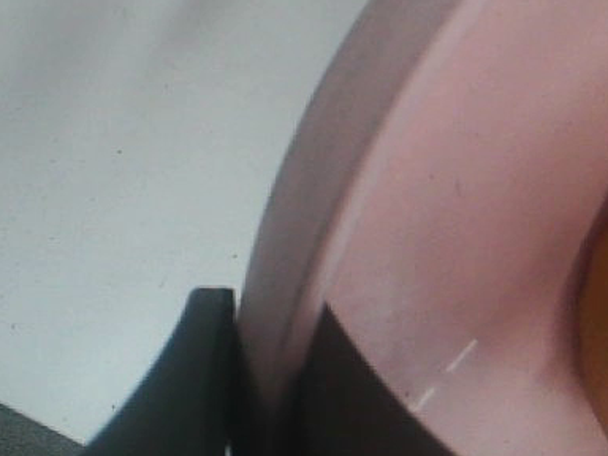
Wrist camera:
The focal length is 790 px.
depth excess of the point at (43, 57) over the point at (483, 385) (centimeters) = 8.5
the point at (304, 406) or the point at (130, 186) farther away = point at (130, 186)
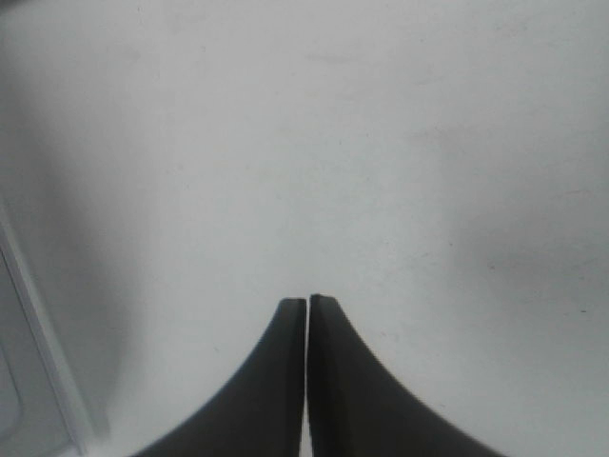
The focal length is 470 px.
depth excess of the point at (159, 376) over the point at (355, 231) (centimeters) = 5.1
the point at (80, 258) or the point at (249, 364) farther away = point at (80, 258)
